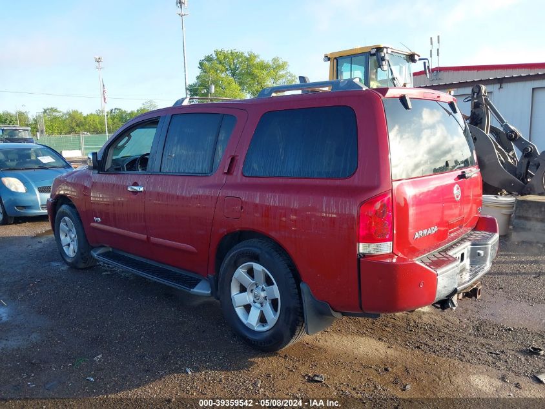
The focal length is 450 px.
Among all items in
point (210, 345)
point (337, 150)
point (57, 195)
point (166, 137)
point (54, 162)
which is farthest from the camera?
point (54, 162)

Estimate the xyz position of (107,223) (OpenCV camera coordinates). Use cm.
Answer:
(-182, 21, 502)

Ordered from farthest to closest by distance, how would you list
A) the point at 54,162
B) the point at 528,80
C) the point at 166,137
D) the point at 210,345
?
1. the point at 528,80
2. the point at 54,162
3. the point at 166,137
4. the point at 210,345

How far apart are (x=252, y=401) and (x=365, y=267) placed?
3.73 ft

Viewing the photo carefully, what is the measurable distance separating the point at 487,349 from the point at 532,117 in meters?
13.8

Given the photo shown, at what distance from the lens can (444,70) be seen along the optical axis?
962 inches

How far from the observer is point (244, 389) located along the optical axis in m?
3.07

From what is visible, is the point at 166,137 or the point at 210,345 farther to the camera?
the point at 166,137

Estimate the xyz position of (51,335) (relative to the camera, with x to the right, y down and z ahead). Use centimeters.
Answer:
(-191, 113, 394)

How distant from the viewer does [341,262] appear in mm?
2984

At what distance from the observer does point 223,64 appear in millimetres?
60754

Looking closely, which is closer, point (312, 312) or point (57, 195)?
point (312, 312)

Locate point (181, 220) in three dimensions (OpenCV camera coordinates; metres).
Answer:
(-0.81, 0.14, 4.06)

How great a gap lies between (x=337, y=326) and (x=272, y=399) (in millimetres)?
1248

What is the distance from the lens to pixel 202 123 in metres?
4.11

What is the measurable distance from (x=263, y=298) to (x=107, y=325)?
1594 millimetres

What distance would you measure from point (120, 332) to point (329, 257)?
6.86ft

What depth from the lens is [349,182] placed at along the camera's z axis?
2990 millimetres

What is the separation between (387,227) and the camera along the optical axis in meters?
2.88

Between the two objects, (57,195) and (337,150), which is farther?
(57,195)

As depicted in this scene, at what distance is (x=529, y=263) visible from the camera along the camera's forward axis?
18.9 ft

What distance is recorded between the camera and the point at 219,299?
383cm

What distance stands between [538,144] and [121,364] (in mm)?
15814
